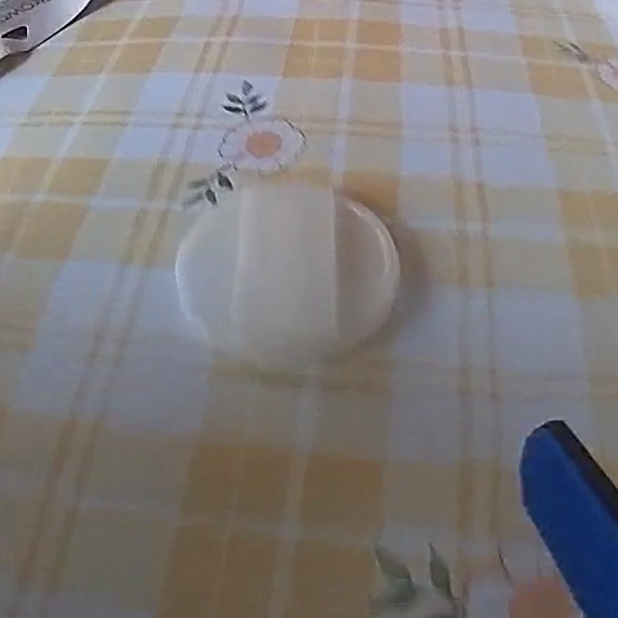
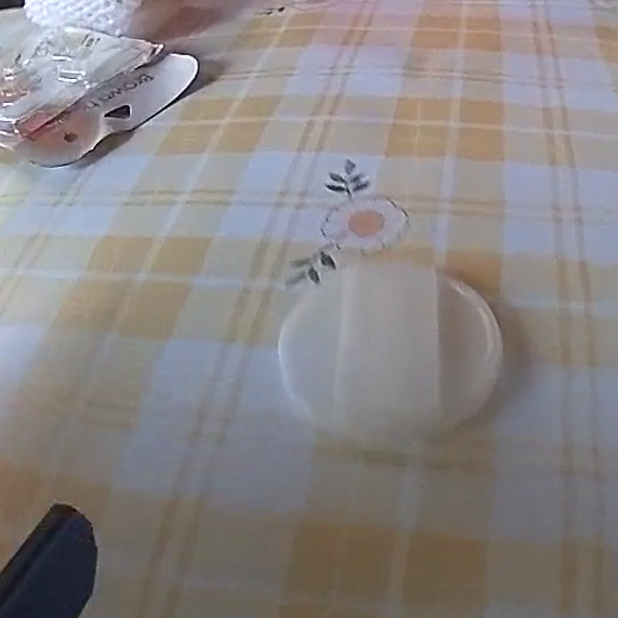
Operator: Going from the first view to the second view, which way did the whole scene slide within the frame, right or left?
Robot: right
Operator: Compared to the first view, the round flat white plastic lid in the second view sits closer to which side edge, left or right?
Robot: right
